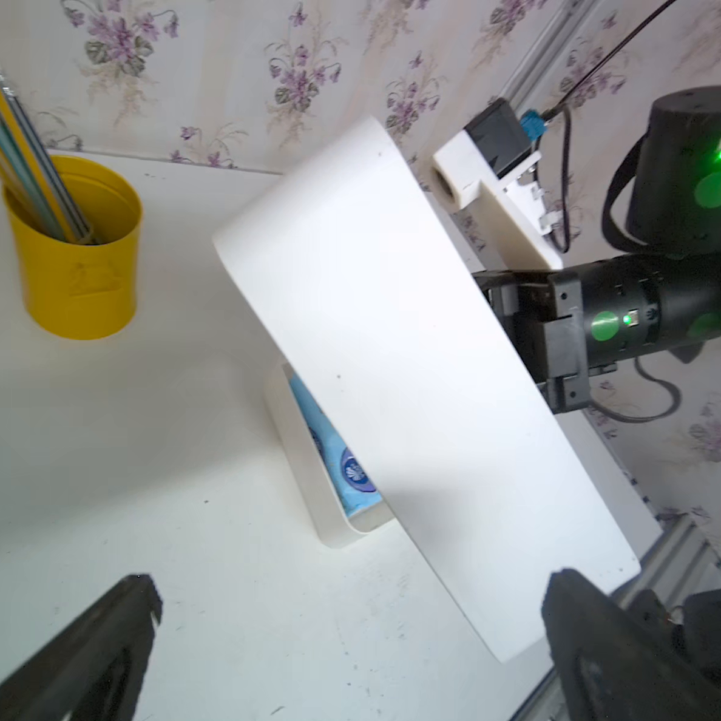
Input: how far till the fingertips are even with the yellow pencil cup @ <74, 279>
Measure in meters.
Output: 0.246 m
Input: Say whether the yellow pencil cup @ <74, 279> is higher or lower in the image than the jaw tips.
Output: higher
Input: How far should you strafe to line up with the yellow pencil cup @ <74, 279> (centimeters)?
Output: 21.5 cm left
